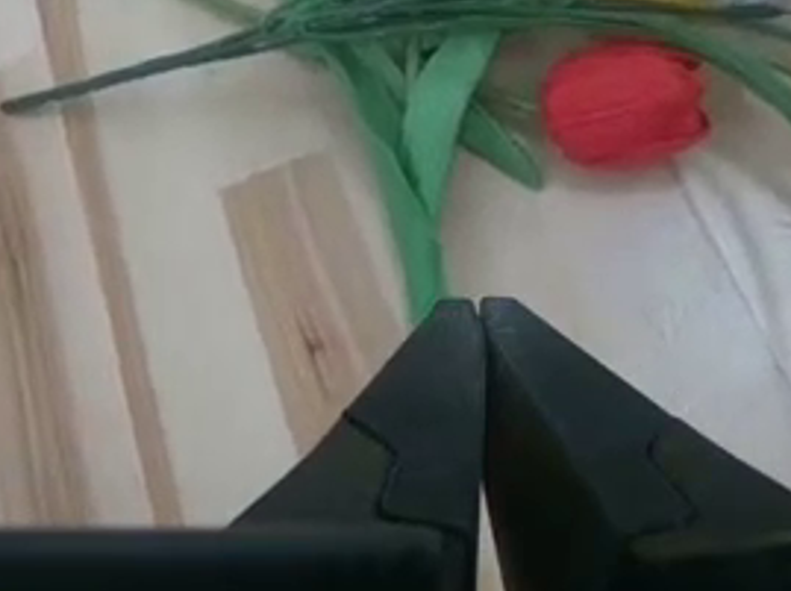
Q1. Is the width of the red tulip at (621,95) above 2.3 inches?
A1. no

